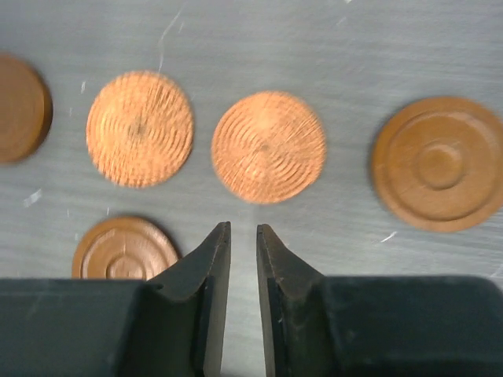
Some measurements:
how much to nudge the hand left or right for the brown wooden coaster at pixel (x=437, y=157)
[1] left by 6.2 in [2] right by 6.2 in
[2]
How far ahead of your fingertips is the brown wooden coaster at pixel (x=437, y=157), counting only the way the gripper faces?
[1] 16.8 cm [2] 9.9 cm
[2]
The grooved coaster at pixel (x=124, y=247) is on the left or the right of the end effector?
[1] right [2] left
[2]
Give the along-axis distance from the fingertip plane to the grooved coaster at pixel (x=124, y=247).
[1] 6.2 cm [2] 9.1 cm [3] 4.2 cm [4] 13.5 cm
[1]
